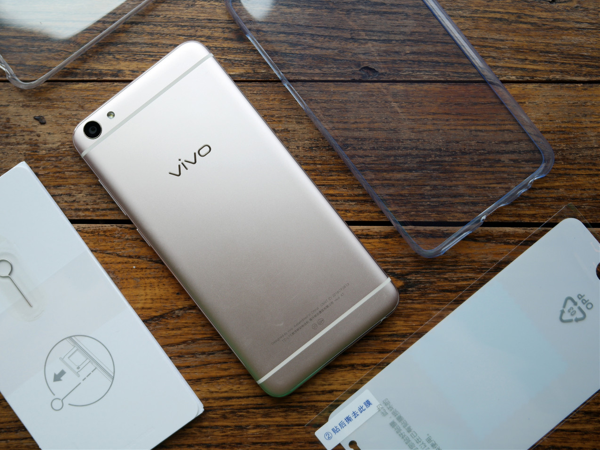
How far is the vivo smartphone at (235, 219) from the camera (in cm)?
30.2
